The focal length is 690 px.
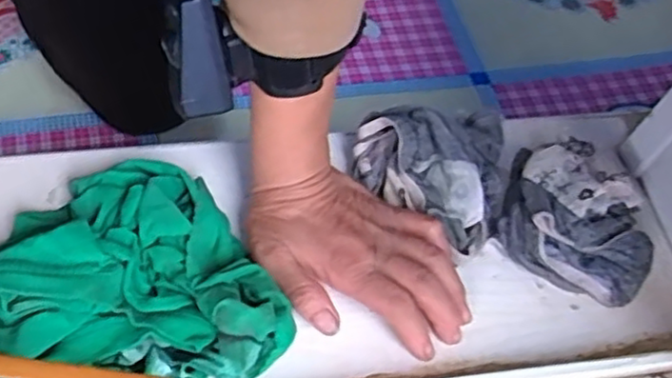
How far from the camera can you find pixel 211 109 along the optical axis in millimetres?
394

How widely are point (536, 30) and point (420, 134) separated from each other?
0.39 metres

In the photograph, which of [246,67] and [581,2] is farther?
[581,2]

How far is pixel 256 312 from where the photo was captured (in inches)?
15.05

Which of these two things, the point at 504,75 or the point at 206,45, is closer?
the point at 206,45

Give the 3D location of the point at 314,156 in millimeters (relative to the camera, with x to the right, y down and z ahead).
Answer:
(-14, -21, 441)

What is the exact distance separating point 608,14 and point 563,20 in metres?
0.06

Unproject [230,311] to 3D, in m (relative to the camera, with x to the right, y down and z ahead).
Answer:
(-0.059, 0.069, 0.383)

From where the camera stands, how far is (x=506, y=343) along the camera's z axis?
1.469ft

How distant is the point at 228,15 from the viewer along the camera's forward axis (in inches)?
14.51

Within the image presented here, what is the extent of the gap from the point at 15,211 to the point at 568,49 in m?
0.61

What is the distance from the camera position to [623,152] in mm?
541

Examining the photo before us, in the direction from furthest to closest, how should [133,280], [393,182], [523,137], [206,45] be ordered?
[523,137] > [393,182] > [133,280] > [206,45]

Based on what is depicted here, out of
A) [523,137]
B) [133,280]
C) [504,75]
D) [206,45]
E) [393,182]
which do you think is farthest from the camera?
[504,75]

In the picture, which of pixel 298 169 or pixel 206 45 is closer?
pixel 206 45

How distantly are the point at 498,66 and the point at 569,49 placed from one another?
8.7 centimetres

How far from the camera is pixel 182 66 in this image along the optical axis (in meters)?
0.38

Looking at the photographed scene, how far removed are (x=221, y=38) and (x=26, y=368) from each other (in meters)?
0.20

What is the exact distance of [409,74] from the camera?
74.8cm

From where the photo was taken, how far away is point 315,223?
1.426ft

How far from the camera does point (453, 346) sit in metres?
0.44

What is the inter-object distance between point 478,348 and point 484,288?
0.04 m

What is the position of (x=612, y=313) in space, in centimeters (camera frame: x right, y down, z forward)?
(18.0, 8.2, 46.8)
